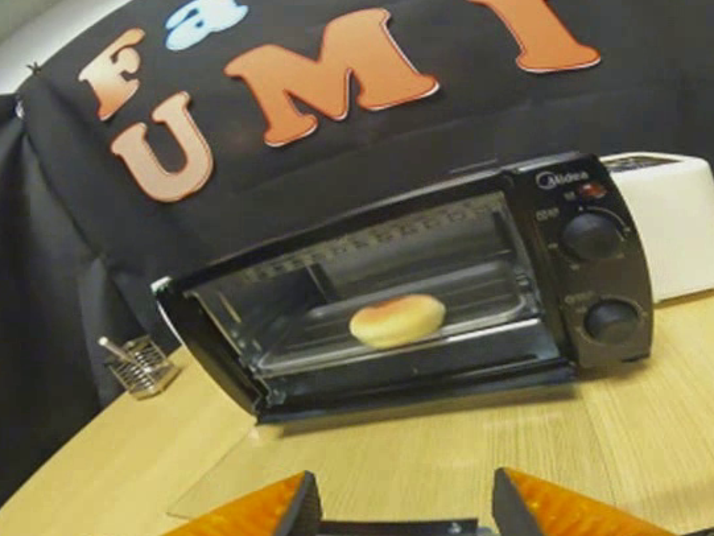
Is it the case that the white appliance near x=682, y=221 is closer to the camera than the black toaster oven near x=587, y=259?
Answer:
nope
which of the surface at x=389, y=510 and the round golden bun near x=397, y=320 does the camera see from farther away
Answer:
the round golden bun near x=397, y=320
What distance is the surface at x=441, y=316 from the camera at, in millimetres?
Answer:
304 millimetres
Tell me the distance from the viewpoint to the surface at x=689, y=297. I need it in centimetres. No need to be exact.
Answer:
28 centimetres
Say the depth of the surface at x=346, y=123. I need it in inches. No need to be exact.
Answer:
33 inches
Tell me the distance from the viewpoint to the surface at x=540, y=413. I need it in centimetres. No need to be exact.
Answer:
25 centimetres
